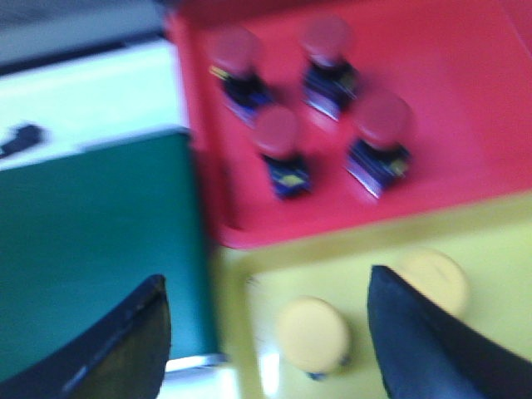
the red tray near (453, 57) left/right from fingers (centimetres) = right 17
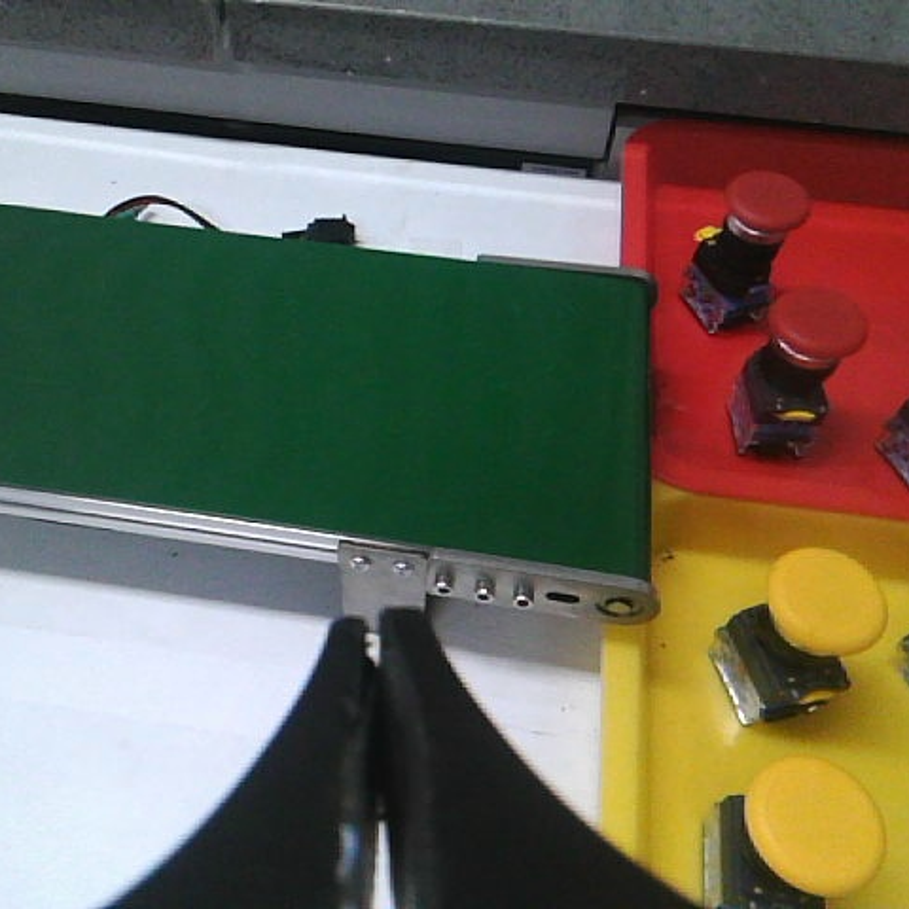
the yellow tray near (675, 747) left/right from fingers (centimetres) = right 11
